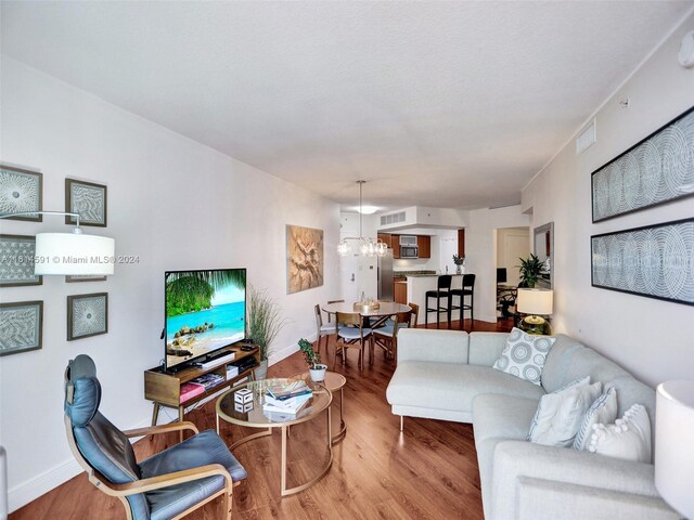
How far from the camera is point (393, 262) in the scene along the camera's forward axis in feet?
30.4

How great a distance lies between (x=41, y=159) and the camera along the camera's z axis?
226 centimetres

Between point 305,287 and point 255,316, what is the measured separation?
72.1 inches

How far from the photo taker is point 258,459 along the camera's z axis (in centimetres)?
260

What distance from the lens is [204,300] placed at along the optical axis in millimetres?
3195

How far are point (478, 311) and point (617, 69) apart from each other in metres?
6.61

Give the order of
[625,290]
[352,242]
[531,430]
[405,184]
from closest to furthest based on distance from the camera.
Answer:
[531,430], [625,290], [405,184], [352,242]

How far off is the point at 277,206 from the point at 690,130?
13.9ft

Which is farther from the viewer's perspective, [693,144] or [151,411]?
[151,411]

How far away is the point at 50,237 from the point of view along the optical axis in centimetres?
181

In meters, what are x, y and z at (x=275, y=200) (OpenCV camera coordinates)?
(-1.00, -0.83, 4.99)

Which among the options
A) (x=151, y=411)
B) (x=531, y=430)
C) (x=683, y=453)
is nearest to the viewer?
(x=683, y=453)

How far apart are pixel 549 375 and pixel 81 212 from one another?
3646 mm

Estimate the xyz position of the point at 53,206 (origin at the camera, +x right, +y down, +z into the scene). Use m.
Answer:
(-1.91, -0.35, 2.31)

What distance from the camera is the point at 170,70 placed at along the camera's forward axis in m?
2.19

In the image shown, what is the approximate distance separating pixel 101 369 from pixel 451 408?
271cm

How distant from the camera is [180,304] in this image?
2.94 metres

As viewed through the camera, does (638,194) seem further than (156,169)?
No

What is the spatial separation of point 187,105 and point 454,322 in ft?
22.9

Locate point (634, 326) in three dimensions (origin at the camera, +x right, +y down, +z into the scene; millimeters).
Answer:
(1799, 417, 2217)

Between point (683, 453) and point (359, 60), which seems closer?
point (683, 453)

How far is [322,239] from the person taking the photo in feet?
21.3

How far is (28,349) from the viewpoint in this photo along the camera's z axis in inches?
85.3
